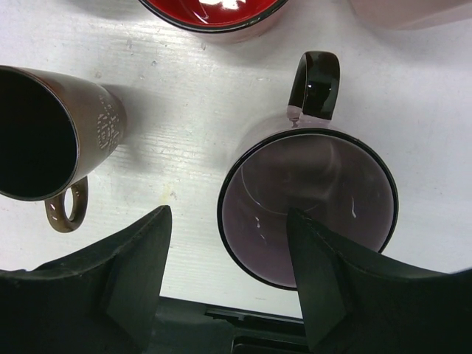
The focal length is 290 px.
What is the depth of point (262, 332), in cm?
28.2
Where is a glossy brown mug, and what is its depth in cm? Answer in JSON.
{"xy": [53, 123], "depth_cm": 18.8}
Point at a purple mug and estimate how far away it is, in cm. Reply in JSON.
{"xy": [296, 162], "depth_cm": 21.7}
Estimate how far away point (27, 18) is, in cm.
20.2
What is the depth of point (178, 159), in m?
0.228
